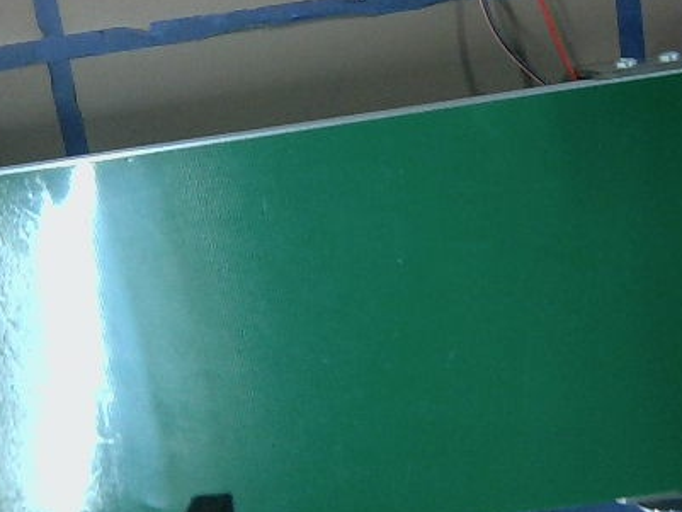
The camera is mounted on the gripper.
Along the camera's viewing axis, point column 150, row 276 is 285mm out.
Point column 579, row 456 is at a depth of 282mm.
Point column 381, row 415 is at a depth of 287mm.
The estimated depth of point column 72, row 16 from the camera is 334mm.
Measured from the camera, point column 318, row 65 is 327mm away.
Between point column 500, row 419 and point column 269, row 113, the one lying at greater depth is point column 269, row 113.
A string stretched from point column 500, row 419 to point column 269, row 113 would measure 156mm.
